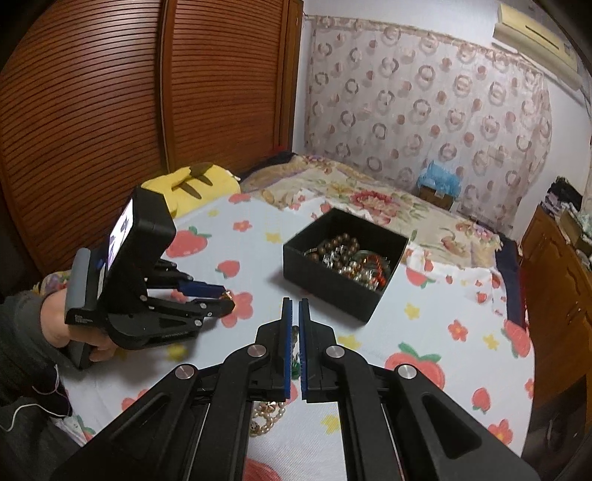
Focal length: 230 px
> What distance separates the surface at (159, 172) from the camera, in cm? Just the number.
81.8
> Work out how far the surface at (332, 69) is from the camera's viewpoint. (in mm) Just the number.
1695
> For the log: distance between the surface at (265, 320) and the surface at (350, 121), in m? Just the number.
2.108
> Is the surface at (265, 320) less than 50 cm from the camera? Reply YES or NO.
YES
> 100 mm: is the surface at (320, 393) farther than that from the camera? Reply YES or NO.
NO
